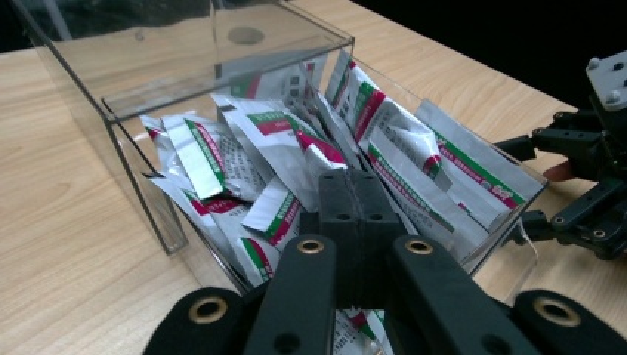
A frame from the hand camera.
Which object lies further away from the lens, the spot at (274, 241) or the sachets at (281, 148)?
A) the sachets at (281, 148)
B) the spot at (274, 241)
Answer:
A) the sachets at (281, 148)
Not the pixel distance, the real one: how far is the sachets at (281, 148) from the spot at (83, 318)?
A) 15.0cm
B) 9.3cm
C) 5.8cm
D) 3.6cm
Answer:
A) 15.0cm
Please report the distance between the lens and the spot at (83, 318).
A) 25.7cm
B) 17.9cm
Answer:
B) 17.9cm
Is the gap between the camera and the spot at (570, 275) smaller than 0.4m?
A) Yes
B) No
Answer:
A) Yes
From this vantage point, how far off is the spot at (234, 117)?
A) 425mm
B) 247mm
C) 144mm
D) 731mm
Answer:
C) 144mm
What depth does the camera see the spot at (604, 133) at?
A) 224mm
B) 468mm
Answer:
A) 224mm
